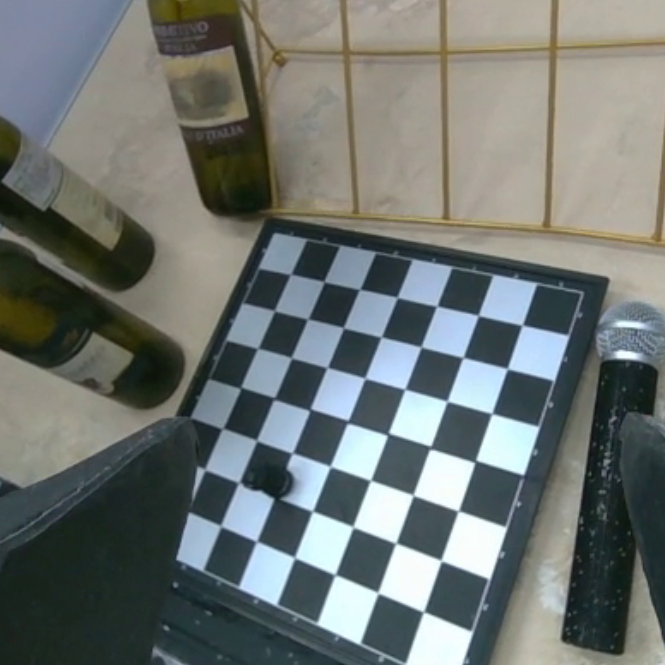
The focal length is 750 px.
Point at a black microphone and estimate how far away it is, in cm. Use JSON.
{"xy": [629, 326], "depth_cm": 49.5}
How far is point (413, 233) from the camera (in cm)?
64.3
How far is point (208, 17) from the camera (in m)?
0.599
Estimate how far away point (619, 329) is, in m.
0.498
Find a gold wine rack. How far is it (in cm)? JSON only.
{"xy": [271, 53], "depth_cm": 79.4}
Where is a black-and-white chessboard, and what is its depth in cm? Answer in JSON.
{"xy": [388, 371], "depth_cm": 57.7}
